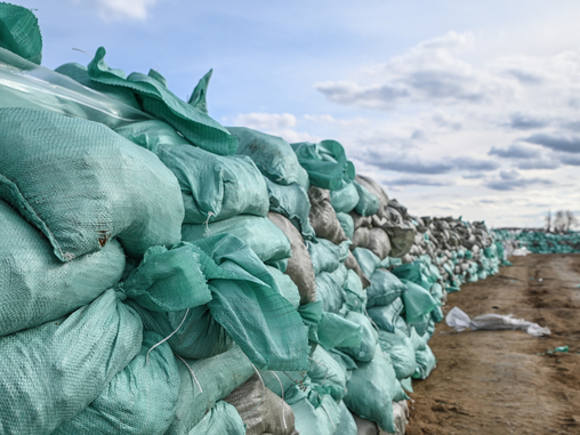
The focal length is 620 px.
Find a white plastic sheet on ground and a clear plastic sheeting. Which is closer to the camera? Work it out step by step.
White plastic sheet on ground: pixel (492, 323), depth ≈ 469.2 cm
Clear plastic sheeting: pixel (45, 91), depth ≈ 129.9 cm
Depths: 129.9 < 469.2
Closer: clear plastic sheeting
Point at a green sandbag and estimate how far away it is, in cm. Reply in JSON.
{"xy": [10, 407], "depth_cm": 83.7}
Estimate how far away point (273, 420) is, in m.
1.475
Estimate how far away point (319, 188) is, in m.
2.244
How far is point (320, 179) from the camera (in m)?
2.221
